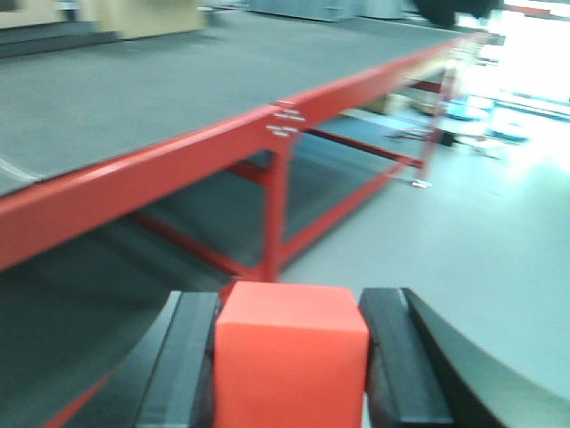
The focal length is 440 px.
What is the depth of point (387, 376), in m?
0.087
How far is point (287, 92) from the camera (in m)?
1.185
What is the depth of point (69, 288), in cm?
159.7
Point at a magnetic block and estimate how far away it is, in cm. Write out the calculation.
Pixel: (291, 342)
Edges: (215, 354), (366, 356)
Size in pixels = √((366 − 215)² + (356 − 354)²) = 151 px
Actual size ≈ 3.4 cm
Depth = focal length × actual size ÷ size in pixels = 440 × 3.4 ÷ 151 = 9.9 cm
